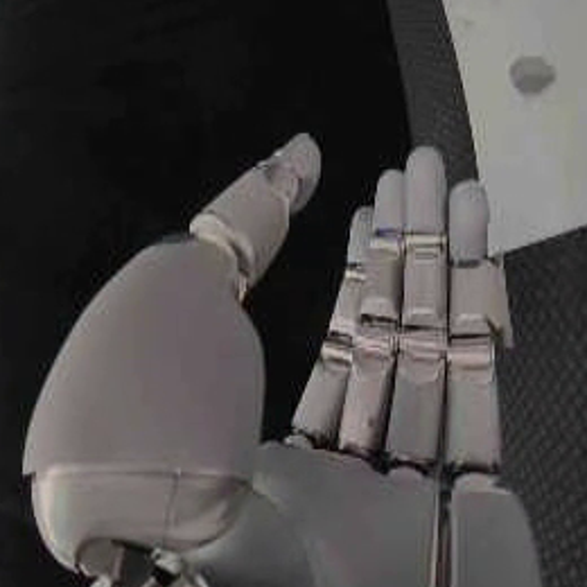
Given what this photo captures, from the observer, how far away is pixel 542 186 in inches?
6.25

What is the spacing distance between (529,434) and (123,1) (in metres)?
1.371

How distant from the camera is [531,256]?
0.178 m

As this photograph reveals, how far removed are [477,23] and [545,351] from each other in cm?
21.2

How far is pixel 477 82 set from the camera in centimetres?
20.8

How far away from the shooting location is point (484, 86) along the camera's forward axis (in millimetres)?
201

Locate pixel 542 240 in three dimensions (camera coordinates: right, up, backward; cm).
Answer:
(16.9, 2.5, -16.5)

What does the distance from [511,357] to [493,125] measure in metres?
0.147

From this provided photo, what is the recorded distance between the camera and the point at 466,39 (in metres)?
0.211

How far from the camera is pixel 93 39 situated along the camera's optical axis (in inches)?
30.64

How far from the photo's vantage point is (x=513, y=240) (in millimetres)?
196

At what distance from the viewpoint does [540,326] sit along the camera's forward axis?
0.564 feet

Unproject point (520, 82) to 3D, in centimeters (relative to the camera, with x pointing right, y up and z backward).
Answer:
(14.2, 10.1, -14.0)

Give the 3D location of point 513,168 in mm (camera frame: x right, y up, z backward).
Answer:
(164, 71, -185)

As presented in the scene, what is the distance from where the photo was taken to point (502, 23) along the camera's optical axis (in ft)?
0.528
